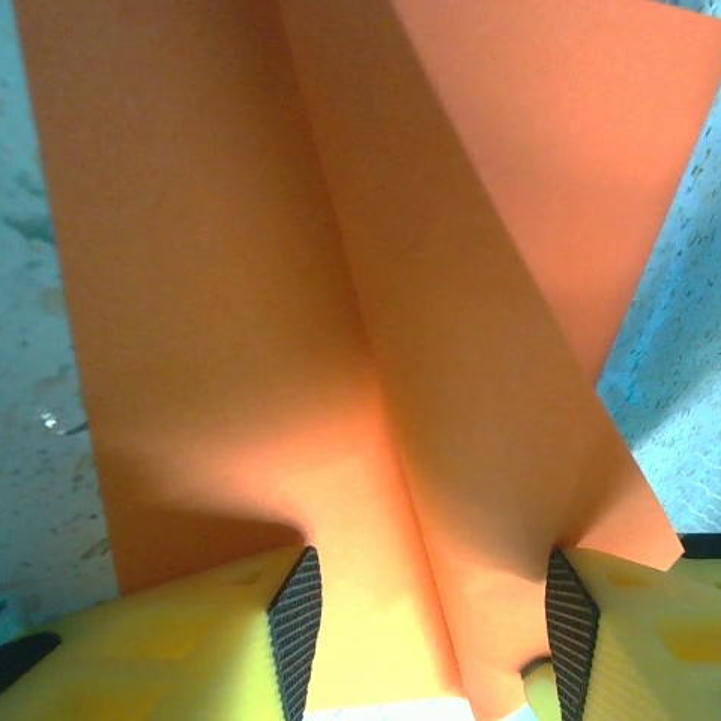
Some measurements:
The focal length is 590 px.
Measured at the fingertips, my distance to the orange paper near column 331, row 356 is 0.04m.
